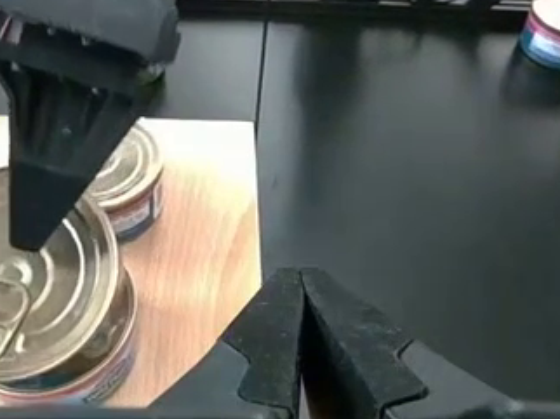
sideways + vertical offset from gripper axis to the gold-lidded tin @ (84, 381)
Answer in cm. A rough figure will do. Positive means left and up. 8, -11
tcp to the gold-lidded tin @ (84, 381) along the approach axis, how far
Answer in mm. 109
